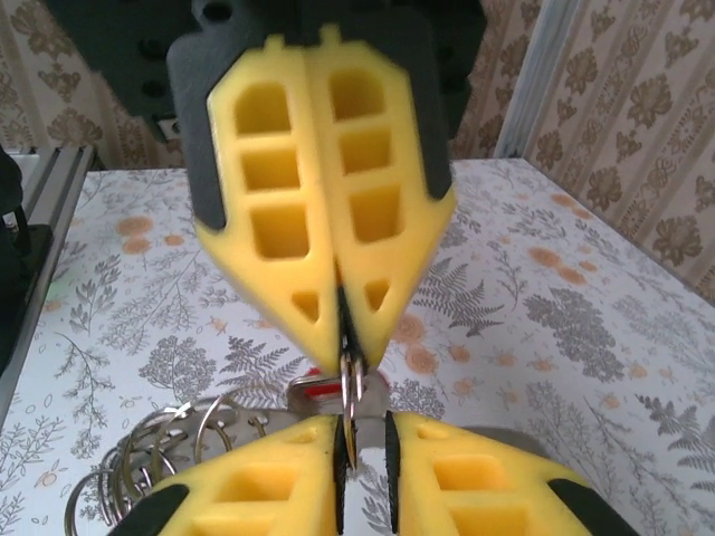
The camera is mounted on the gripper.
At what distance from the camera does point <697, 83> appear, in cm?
54.3 cm.
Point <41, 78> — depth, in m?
0.570 m.
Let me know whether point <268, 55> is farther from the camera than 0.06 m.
Yes.
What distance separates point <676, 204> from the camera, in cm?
58.1 cm.
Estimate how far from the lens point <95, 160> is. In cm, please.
63.2 cm.
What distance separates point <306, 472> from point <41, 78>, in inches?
27.9 in.
